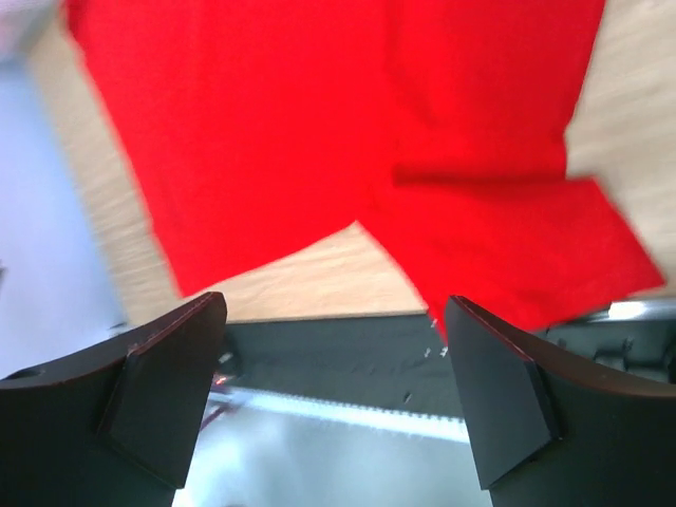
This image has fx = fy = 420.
Checking: how far is the surface at (164,451) from my camera right now?
Answer: 4 inches
How much distance separates the camera from the surface at (256,276)?
A: 29 inches
B: 20 inches
Answer: B
Tell me the distance from the viewpoint to the surface at (650,99).
A: 35 inches
B: 9 inches
C: 22 inches
D: 14 inches
Answer: B
How far would I have to move to get from the surface at (505,199) to the surface at (164,451) in a straight line?
A: 3 inches
B: 11 inches
C: 19 inches
D: 6 inches
Answer: B
Do you think the surface at (153,127) or the surface at (451,151) is closer to the camera?
A: the surface at (153,127)
B: the surface at (451,151)
Answer: B
Quick check: how far is the surface at (413,298) from the surface at (451,151)?
A: 30 inches
B: 9 inches
C: 17 inches
D: 5 inches
Answer: D
Compute the depth of the surface at (413,298) in camera coordinates.
A: 9 inches
B: 25 inches
C: 15 inches
Answer: C
